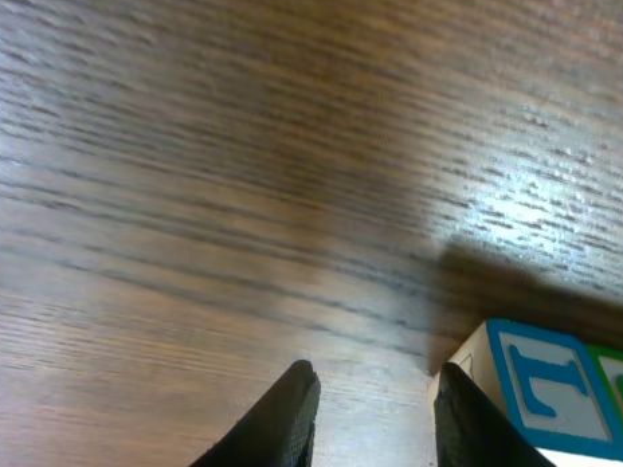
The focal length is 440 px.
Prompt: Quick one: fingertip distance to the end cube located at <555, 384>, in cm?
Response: Around 4.0 centimetres, I'd say.

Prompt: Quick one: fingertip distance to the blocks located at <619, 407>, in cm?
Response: Around 5.5 centimetres, I'd say.

